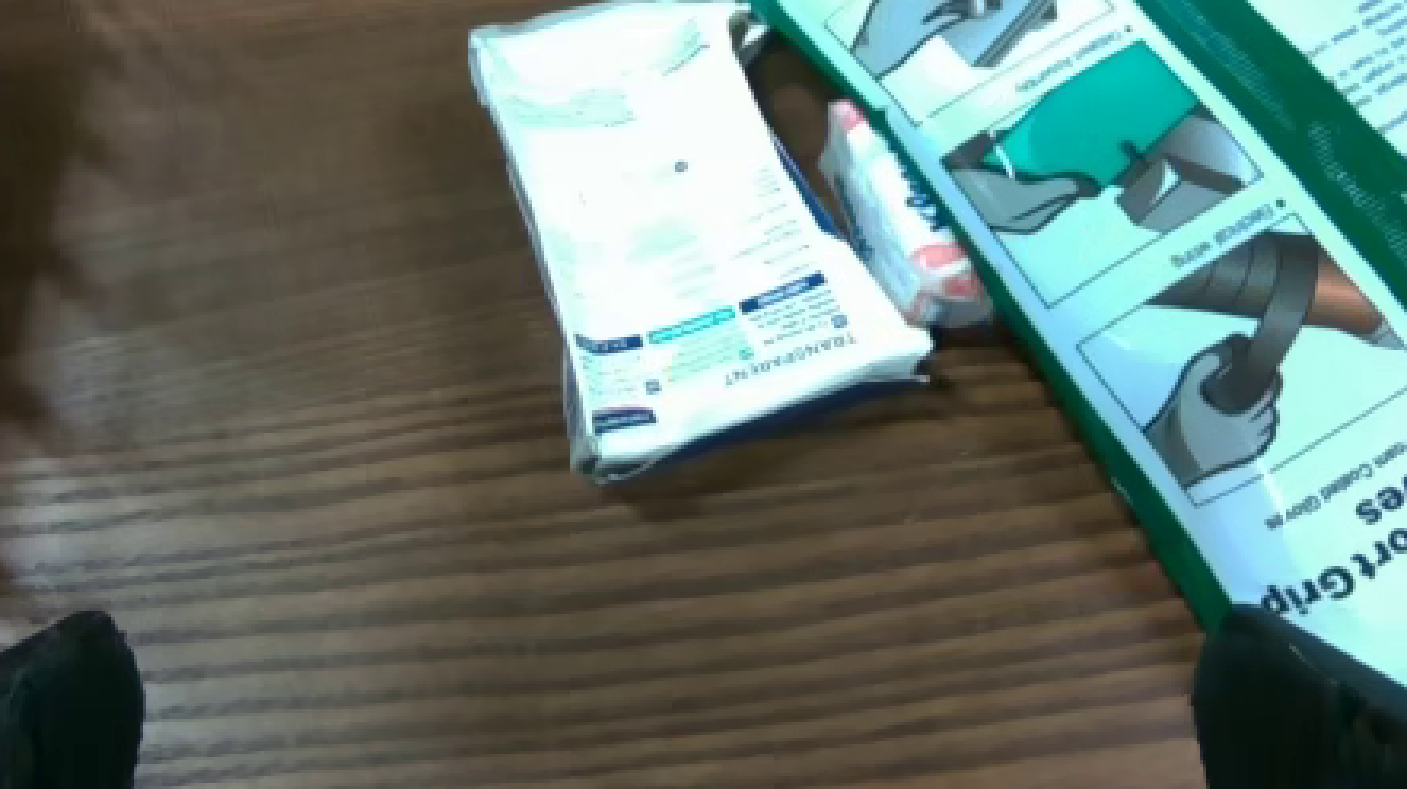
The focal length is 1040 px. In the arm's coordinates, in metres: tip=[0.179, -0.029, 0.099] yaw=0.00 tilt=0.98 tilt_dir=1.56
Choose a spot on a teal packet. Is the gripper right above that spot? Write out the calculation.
Teal packet: at (1313, 192)
Going straight down, the gripper lands at: (660, 784)
Error right in the image ≈ 0.132 m
Error up in the image ≈ 0.107 m
Image right, in the arm's axes = (cos(yaw), sin(yaw)) = (cos(0.00), sin(0.00)) = (1.000, 0.000)
Image up, in the arm's axes = (-sin(yaw), cos(yaw)) = (0.000, 1.000)
Move = error right × image right + error up × image up = 0.132 × (1.000, 0.000) + 0.107 × (0.000, 1.000) = (0.132, 0.107) m
New position = tip + move = (0.179, -0.029) + (0.132, 0.107) = (0.311, 0.078) m
Distance to move = √(0.132² + 0.107²) = 0.170 m
Lined up (within 0.02 m)? 0.170 ≥ 0.02, so no
